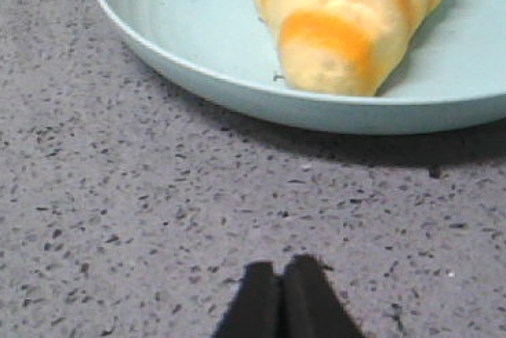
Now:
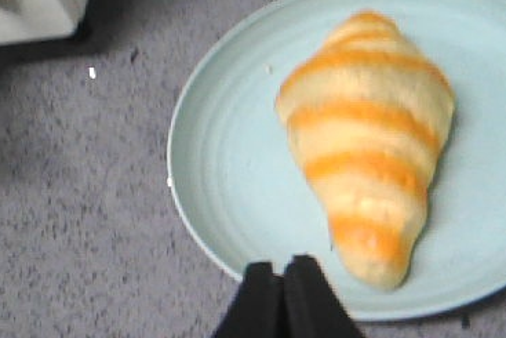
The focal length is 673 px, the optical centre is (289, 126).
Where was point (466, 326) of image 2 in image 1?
[435, 176]
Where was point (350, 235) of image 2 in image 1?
[307, 31]
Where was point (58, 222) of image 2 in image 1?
out of view
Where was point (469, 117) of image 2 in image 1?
[468, 3]
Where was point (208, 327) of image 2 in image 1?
[86, 127]
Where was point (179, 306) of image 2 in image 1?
[55, 103]
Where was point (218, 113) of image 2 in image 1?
out of view
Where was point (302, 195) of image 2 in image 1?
[251, 33]
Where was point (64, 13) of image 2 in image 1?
out of view
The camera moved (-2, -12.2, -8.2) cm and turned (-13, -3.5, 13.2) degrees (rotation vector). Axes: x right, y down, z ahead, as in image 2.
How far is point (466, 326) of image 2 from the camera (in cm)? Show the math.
In image 1: (435, 176)
Lens distortion: small
With the camera's turn undone = (435, 176) rotated by (13, 3.5, -13.2) degrees = (471, -18)
Parallax in y = -18 − 326 = -344 px
Pixels from centre = -18 − 126 = -144 px
Depth = (focal length × move down − pixels from centre × move ahead) ÷ parallax = (673 × (-12.2) − (-144) × (-8.2)) ÷ (-344) = (-8210.6 − 1180.8) ÷ (-344) = -9391.4 ÷ (-344) = 27.3 cm
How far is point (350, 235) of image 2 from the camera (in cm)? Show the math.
In image 1: (307, 31)
Lens distortion: small
With the camera's turn undone = (307, 31) rotated by (13, 3.5, -13.2) degrees = (308, -139)
Parallax in y = -139 − 235 = -374 px
Pixels from centre = -139 − 126 = -265 px
Depth = (focal length × move down − pixels from centre × move ahead) ÷ parallax = (673 × (-12.2) − (-265) × (-8.2)) ÷ (-374) = (-8210.6 − 2173) ÷ (-374) = -10383.6 ÷ (-374) = 27.8 cm
